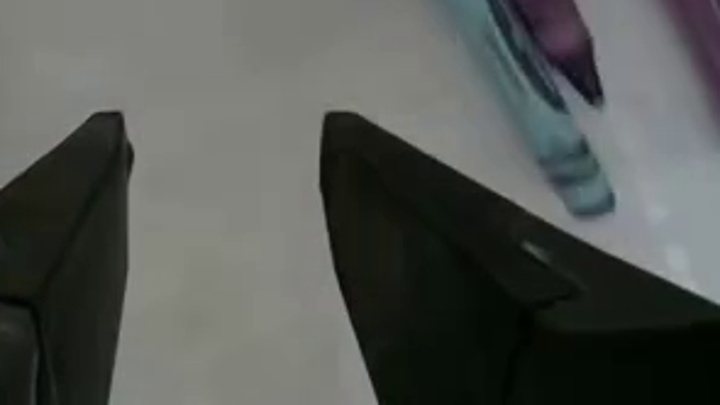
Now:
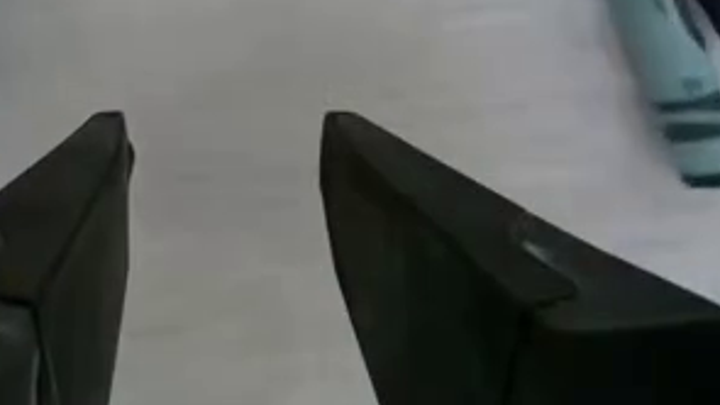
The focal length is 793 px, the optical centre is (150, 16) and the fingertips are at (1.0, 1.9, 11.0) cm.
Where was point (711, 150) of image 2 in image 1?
[587, 188]
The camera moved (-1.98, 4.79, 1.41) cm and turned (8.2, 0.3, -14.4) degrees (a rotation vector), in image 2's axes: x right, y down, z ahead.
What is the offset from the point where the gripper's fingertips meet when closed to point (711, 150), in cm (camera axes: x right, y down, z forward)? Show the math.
Same point in image 1: (587, 188)
Lens distortion: small
With the camera's turn undone = (587, 188) rotated by (-8.2, -0.3, 14.4) degrees = (531, 420)
Shift in y = 420 − 150 = 270 px
Pixels from centre = 420 − 16 = 404 px
Depth = (focal length × move down − pixels from centre × move ahead) ÷ shift = (793 × 4.79 − 404 × 1.41) ÷ 270 = (3798.47 − 569.64) ÷ 270 = 3228.83 ÷ 270 = 12.0 cm
Right of the camera = (x − centre x) × depth ÷ focal length = (711 − 150) × 12.0 ÷ 793 = 8.5 cm
Down from the camera = (y − centre y) × depth ÷ focal length = (150 − 16) × 12.0 ÷ 793 = 2.0 cm
From the fingertips = (right, down, depth) − fingertips = (8.5, 2.0, 12.0) − (1.0, 1.9, 11.0) = (7.5, 0.1, 1.0) cm
Is that point where the fingertips would close? no
